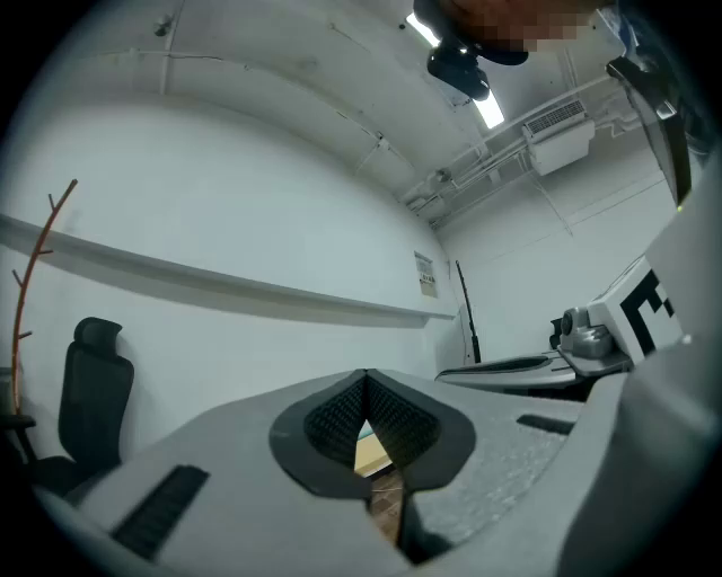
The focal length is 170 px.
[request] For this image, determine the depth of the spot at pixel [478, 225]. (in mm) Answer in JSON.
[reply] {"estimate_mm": 2244}
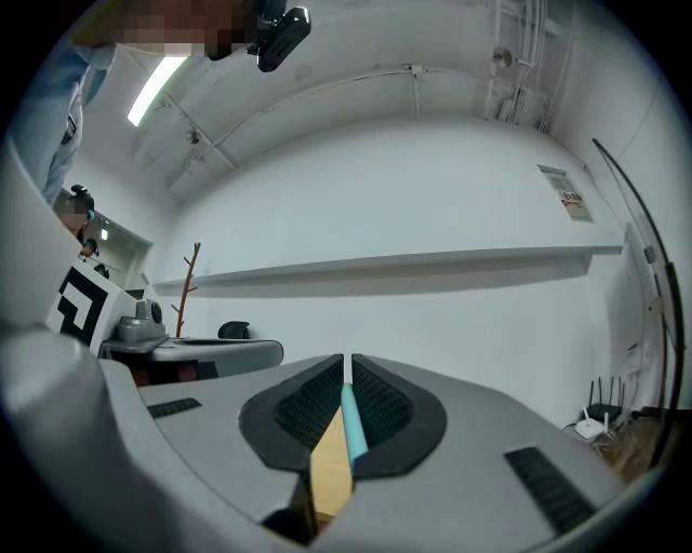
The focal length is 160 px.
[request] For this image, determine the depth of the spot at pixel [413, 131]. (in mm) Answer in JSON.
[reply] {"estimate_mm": 1118}
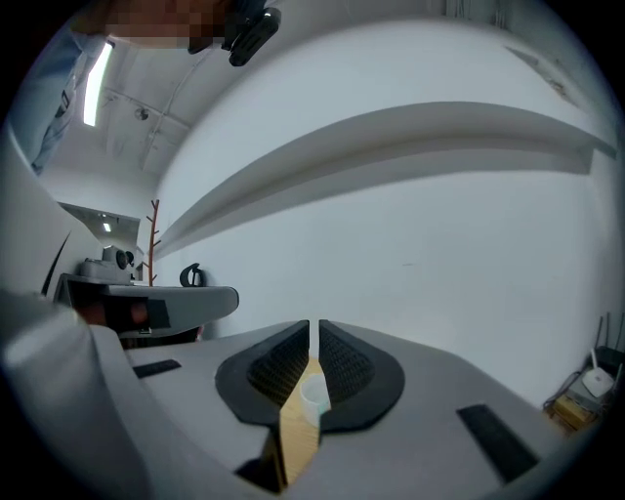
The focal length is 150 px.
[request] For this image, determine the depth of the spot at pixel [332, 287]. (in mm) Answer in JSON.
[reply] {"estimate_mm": 493}
